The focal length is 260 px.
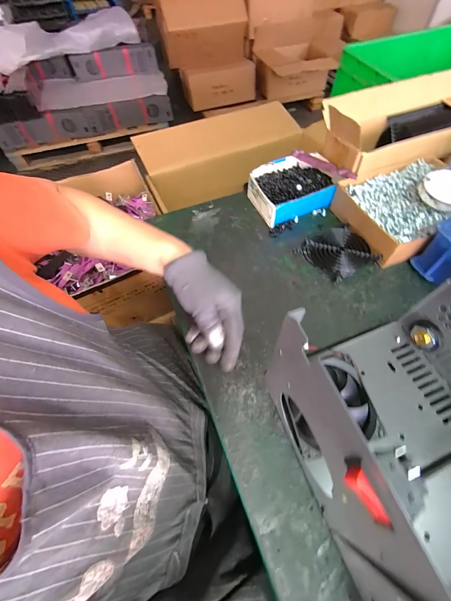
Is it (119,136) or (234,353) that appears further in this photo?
(119,136)

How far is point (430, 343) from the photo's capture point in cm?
31.1

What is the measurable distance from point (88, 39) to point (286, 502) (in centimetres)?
260.0

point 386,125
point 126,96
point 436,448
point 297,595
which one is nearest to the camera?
point 297,595

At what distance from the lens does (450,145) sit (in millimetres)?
463

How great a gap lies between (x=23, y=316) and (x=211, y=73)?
2306 mm

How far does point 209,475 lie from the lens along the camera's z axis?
1.395 feet

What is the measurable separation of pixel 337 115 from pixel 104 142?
6.360 feet

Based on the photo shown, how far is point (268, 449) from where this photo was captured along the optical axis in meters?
0.30

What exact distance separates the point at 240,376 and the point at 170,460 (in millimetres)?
124

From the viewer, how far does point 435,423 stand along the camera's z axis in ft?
0.96

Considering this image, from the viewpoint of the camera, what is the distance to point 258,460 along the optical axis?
296 millimetres

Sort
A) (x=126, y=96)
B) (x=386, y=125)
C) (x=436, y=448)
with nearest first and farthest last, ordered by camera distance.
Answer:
(x=436, y=448)
(x=386, y=125)
(x=126, y=96)

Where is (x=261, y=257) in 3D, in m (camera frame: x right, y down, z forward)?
(0.062, -0.074, 0.448)

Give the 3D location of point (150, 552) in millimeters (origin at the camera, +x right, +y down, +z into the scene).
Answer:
(-83, 281, 304)

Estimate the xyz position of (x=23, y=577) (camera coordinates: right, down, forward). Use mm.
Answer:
(-135, 187, 188)

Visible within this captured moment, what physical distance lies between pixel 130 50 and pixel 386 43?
1.68 m

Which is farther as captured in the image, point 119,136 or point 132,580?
point 119,136

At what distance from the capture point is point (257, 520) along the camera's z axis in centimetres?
27.3

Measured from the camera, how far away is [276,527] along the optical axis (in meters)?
0.27

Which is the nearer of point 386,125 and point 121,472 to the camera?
point 121,472

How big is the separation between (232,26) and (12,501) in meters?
2.47

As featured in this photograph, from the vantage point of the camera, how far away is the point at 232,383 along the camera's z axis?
1.121ft
